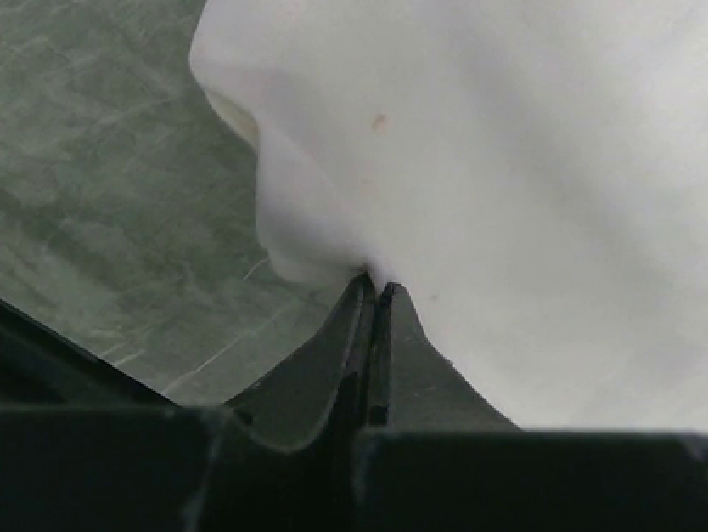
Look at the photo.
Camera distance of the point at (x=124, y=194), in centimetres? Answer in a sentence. Along the camera's viewing axis, the point at (x=124, y=194) is 17.2 centimetres out.
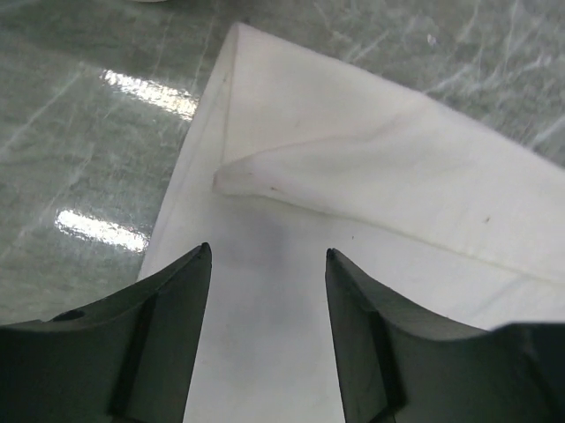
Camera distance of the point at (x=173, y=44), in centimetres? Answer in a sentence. Along the camera's viewing axis, the point at (x=173, y=44) is 19.8 centimetres out.
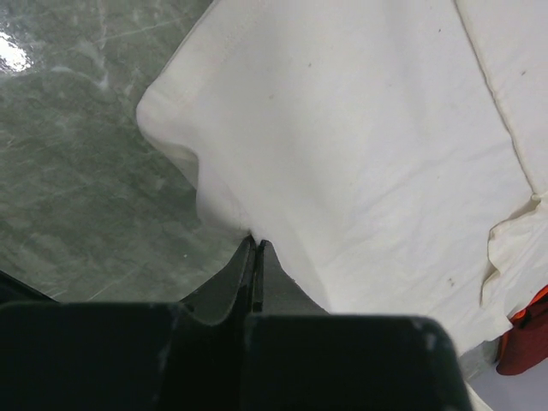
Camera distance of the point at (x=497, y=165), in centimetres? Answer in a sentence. Along the camera's viewing axis, the point at (x=497, y=165) is 34.8 centimetres out.
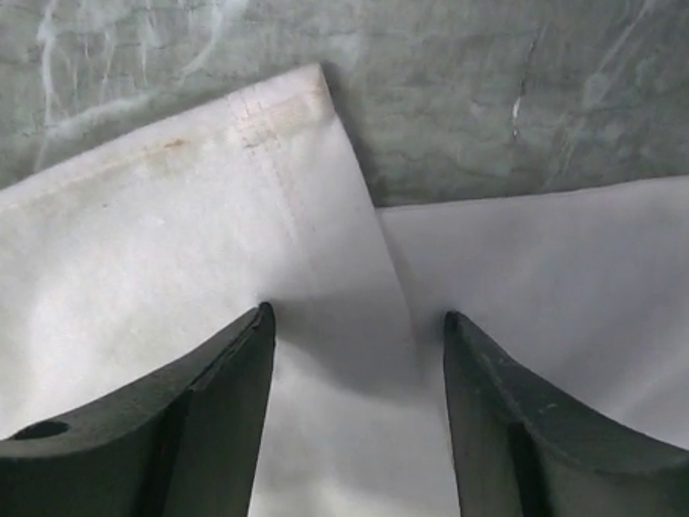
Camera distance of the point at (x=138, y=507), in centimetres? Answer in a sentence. Along the camera's viewing axis, the point at (x=138, y=507) is 7.1 centimetres out.
